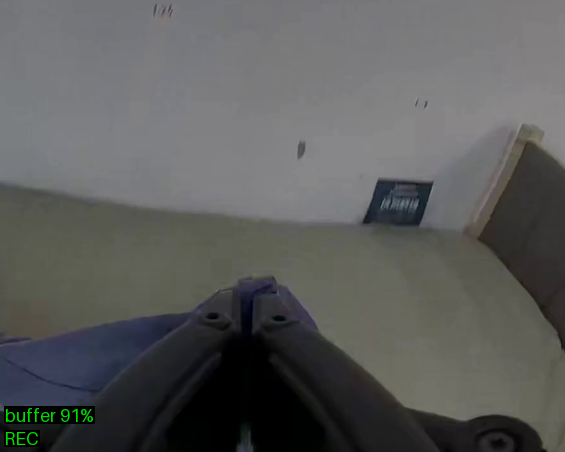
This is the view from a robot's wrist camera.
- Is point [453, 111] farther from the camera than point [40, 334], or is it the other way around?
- Point [453, 111].
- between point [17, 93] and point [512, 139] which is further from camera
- Point [512, 139].
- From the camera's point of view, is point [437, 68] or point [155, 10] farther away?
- Point [437, 68].
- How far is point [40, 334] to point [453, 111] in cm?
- 104.4 cm.
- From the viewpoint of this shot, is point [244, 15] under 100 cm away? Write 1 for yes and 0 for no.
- 1
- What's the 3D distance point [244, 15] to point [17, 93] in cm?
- 56.1 cm.
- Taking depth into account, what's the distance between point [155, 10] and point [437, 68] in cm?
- 66.8 cm.
